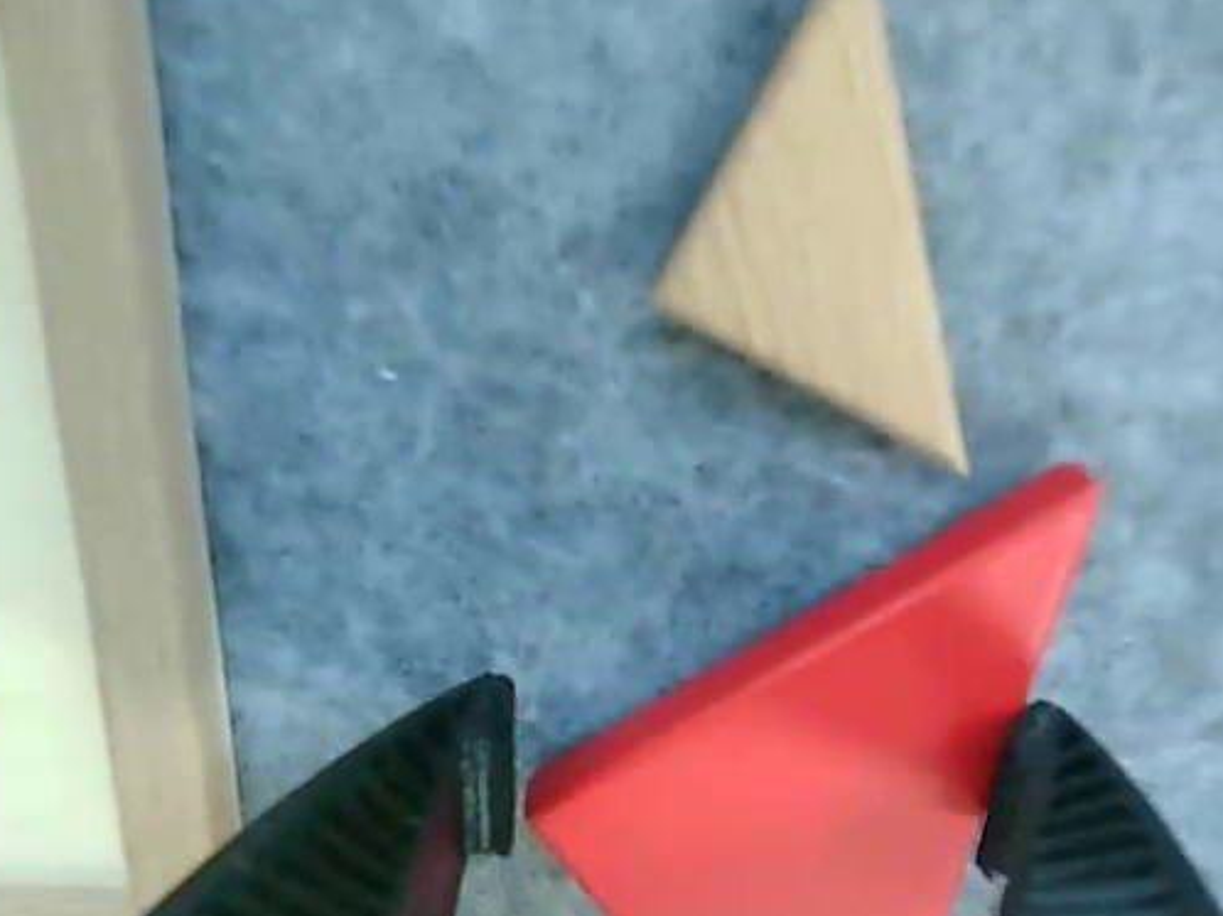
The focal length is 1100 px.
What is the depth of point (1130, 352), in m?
0.111
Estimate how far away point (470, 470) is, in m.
0.118
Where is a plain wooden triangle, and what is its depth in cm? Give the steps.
Position in the image: (826, 232)
Opposite edges: (675, 241), (914, 196)
Apparent size = sqrt((914 - 675)^2 + (241 - 196)^2) = 243 px
Real size ≈ 2.1 cm
Distance = focal length * real size / apparent size = 1100 * 2.1 / 243 = 9.5 cm
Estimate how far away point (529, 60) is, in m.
0.103
